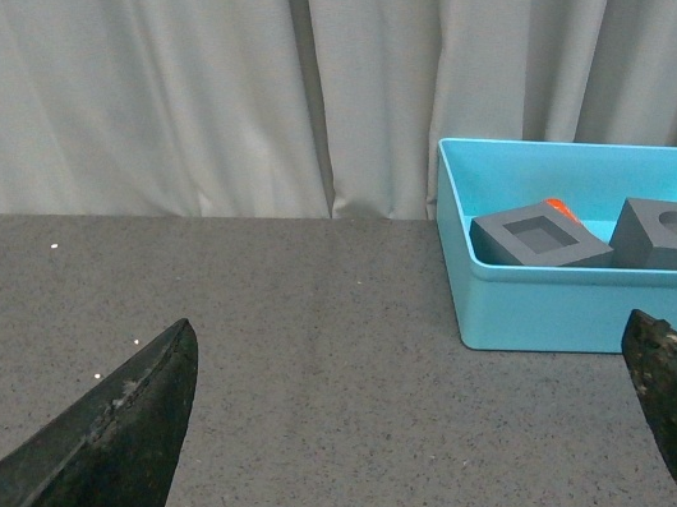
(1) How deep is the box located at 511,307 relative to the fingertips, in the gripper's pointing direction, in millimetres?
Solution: About 252 millimetres
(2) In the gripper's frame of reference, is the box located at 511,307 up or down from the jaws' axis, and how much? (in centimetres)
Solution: Down: 18.9 centimetres
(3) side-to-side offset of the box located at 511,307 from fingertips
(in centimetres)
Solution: Right: 11.7 centimetres
